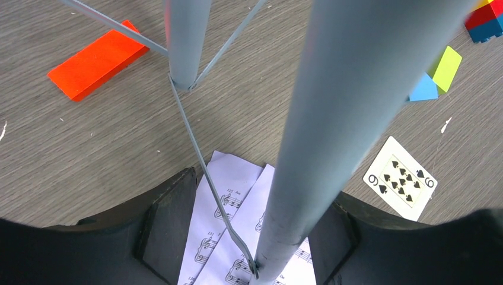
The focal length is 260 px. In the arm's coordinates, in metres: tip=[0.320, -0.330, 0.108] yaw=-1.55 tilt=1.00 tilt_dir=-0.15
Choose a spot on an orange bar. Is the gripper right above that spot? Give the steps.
Orange bar: pixel (82, 73)
Spot straight below the gripper: (221, 173)
Offset right in the image: about -0.113 m
Offset up in the image: about 0.077 m
Image right, in the arm's axes = (cos(yaw), sin(yaw)) = (cos(-1.55), sin(-1.55)) = (0.021, -1.000)
Image up, in the arm's axes = (-sin(yaw), cos(yaw)) = (1.000, 0.021)
Move = offset right * image right + offset up * image up = -0.113 * (0.021, -1.000) + 0.077 * (1.000, 0.021) = (0.075, 0.115) m
Target = tip + move = (0.320, -0.330) + (0.075, 0.115) = (0.395, -0.215) m
Length of the move = sqrt(0.075^2 + 0.115^2) = 0.137 m
Lined up (within 0.02 m)? 0.137 >= 0.02, so no
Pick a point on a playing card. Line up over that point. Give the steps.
Playing card: pixel (397, 177)
Spot straight below the gripper: (221, 173)
Offset right in the image: about 0.200 m
Offset up in the image: about -0.005 m
Image right, in the arm's axes = (cos(yaw), sin(yaw)) = (cos(-1.55), sin(-1.55)) = (0.021, -1.000)
Image up, in the arm's axes = (-sin(yaw), cos(yaw)) = (1.000, 0.021)
Move = offset right * image right + offset up * image up = 0.200 * (0.021, -1.000) + (-0.005) * (1.000, 0.021) = (-0.001, -0.200) m
Target = tip + move = (0.320, -0.330) + (-0.001, -0.200) = (0.319, -0.530) m
Length of the move = sqrt((-0.001)^2 + (-0.200)^2) = 0.200 m
Already lined up (within 0.02 m)? 0.200 >= 0.02, so no
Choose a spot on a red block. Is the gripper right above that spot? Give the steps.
Red block: pixel (479, 13)
Spot straight below the gripper: (221, 173)
Offset right in the image: about 0.311 m
Offset up in the image: about 0.196 m
Image right, in the arm's axes = (cos(yaw), sin(yaw)) = (cos(-1.55), sin(-1.55)) = (0.021, -1.000)
Image up, in the arm's axes = (-sin(yaw), cos(yaw)) = (1.000, 0.021)
Move = offset right * image right + offset up * image up = 0.311 * (0.021, -1.000) + 0.196 * (1.000, 0.021) = (0.203, -0.307) m
Target = tip + move = (0.320, -0.330) + (0.203, -0.307) = (0.523, -0.637) m
Length of the move = sqrt(0.203^2 + (-0.307)^2) = 0.368 m
Lined up (within 0.02 m)? 0.368 >= 0.02, so no
